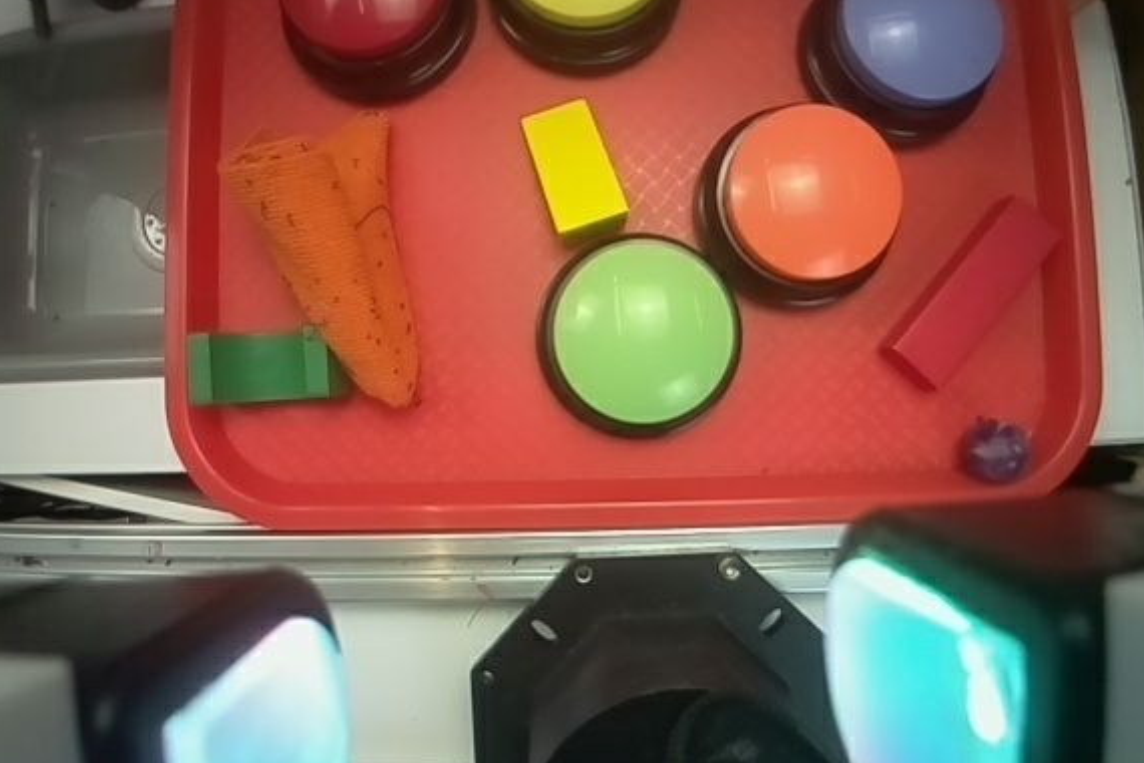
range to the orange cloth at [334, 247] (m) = 0.240
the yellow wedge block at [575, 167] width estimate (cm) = 3.1
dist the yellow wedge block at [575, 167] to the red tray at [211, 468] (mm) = 201
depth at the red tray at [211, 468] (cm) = 27.8
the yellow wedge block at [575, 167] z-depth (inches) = 10.8
